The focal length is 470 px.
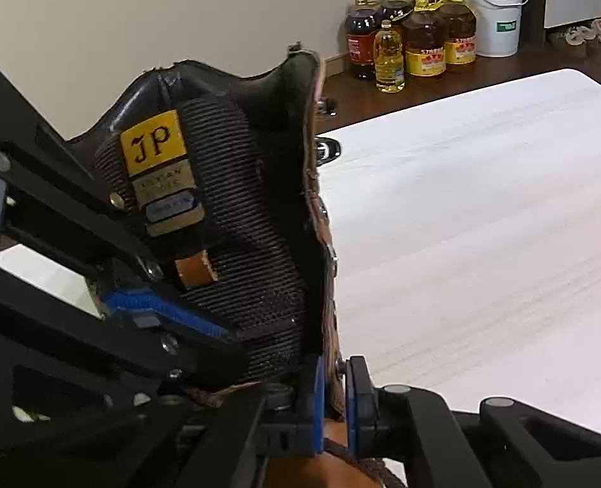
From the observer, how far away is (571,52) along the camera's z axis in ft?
5.550

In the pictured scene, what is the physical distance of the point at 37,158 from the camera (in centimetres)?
10.9

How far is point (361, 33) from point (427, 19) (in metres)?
0.245

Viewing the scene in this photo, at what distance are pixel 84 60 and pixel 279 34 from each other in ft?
2.277

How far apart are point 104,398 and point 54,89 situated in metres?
1.613

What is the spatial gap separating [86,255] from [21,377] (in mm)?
48

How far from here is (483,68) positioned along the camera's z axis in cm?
166.1

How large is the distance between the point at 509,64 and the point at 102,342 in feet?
6.348

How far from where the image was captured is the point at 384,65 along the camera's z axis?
5.178ft

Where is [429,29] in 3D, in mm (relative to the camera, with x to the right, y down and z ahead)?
(438, -751, 1498)

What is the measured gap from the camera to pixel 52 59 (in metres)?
1.324

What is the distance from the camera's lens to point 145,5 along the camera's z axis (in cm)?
135.4

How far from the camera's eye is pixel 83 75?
1.409 metres

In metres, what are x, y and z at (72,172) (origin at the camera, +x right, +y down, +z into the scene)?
(-0.064, -0.020, 0.121)

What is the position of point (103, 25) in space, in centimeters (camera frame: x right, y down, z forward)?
(-64.7, -70.8, 133.7)

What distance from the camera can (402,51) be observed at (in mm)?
1569

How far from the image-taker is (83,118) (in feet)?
4.906
